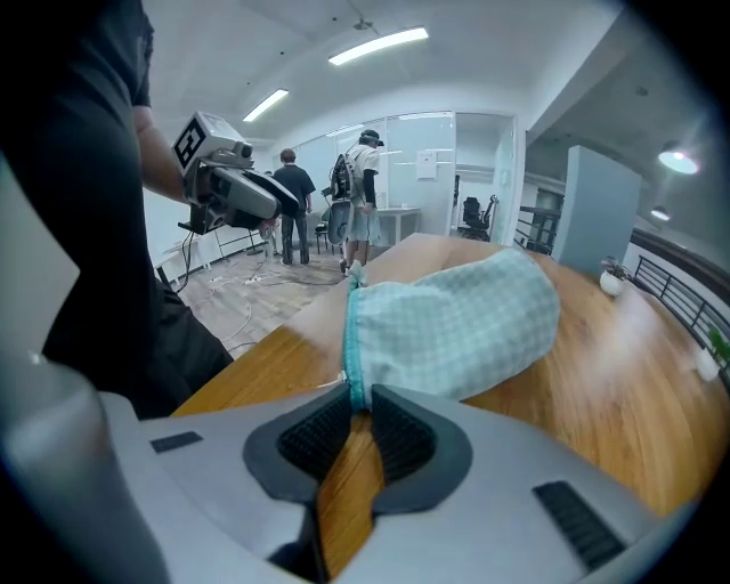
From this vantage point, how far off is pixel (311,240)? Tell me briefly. About 11.8 feet from the camera.
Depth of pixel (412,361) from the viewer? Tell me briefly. Approximately 0.4 feet.
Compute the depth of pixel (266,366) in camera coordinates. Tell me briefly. 0.5 feet or so.
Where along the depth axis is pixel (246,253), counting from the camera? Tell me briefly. Depth: 11.3 feet.
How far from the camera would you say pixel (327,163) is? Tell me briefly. About 9.5 feet from the camera.
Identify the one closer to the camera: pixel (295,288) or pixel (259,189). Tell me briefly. Closer: pixel (259,189)
